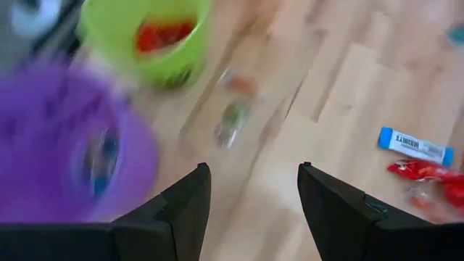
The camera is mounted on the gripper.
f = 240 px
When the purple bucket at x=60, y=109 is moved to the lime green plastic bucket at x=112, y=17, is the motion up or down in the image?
up
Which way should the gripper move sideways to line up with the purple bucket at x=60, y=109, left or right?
left
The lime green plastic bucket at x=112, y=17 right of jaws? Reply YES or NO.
NO
